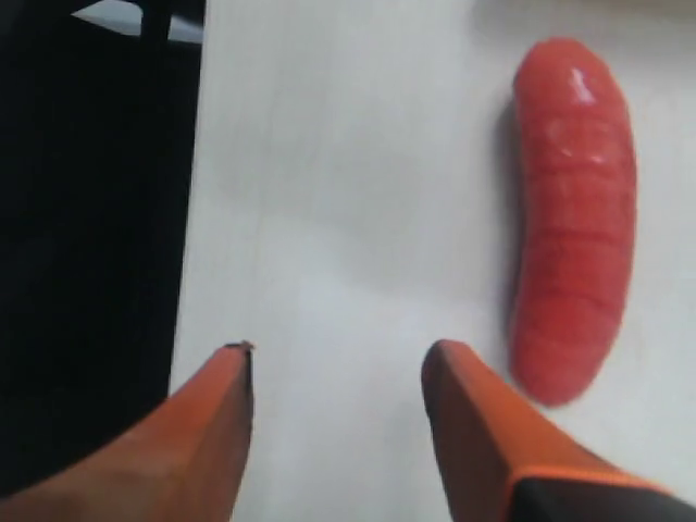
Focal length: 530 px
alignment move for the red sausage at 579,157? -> The horizontal and vertical correction to target the red sausage at 579,157 is 2.4 inches right and 1.7 inches up.
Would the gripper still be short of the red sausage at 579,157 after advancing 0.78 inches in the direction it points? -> yes
